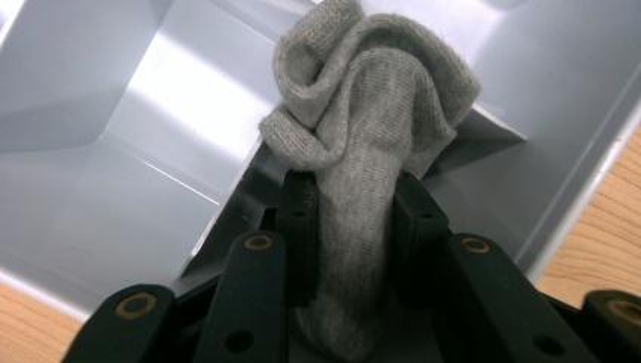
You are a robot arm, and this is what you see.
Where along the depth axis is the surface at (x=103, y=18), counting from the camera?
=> approx. 3.9in
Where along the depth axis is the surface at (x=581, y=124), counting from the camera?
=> approx. 2.8in
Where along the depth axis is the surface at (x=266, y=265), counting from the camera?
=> approx. 2.4in
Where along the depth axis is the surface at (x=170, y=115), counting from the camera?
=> approx. 5.1in
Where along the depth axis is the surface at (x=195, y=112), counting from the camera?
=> approx. 5.2in
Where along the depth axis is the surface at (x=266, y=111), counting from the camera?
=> approx. 5.2in
